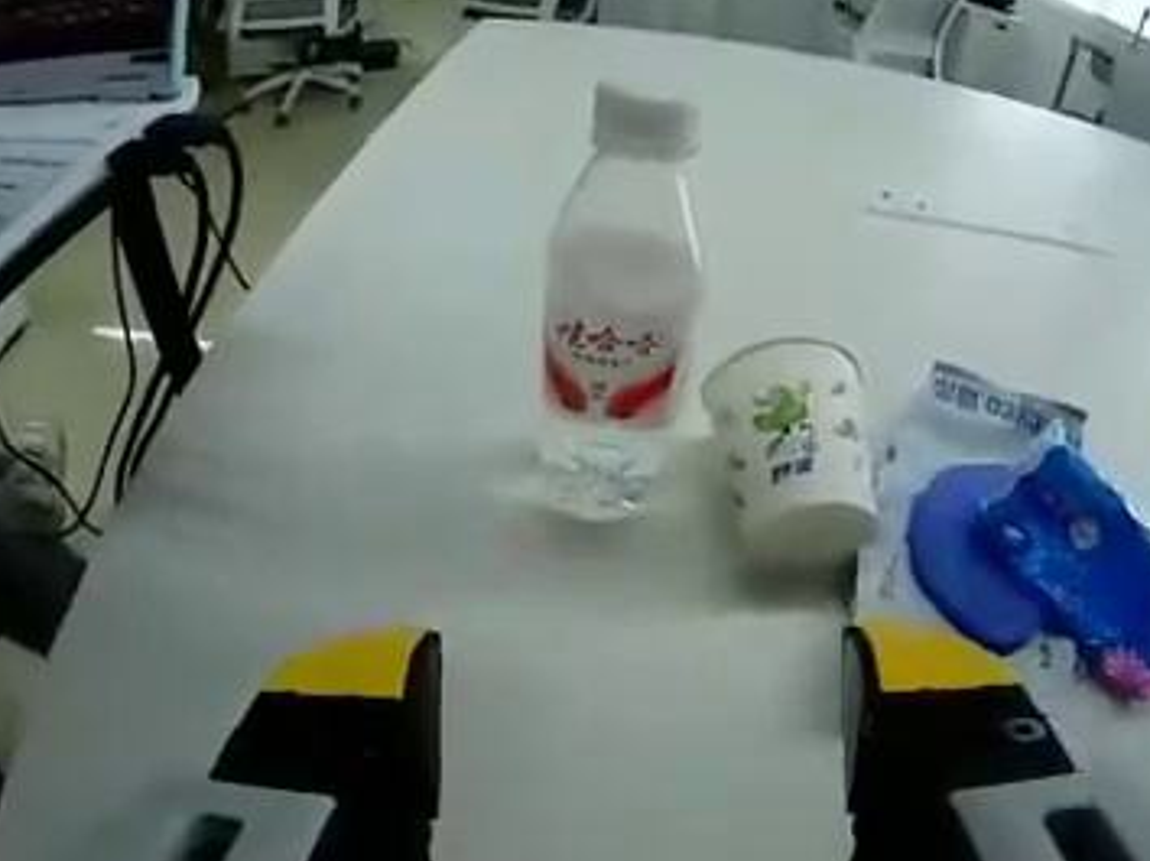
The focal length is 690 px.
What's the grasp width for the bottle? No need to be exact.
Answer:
47 millimetres
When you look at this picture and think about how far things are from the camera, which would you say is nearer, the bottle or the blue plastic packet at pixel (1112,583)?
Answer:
The bottle
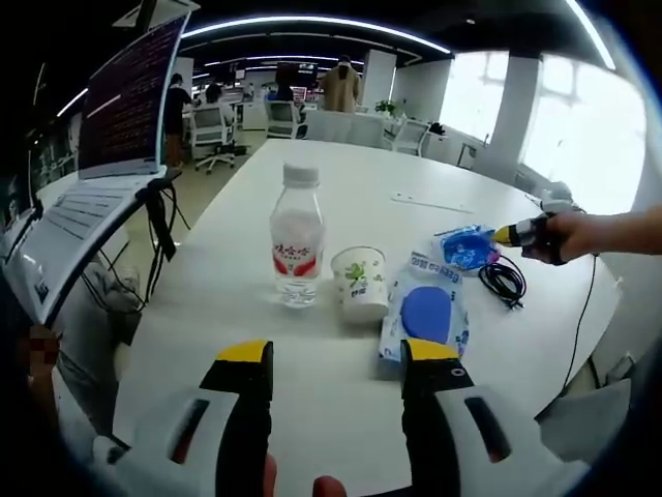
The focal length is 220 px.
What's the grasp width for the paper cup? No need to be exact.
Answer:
55 millimetres
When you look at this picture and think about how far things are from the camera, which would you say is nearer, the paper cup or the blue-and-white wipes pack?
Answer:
The paper cup
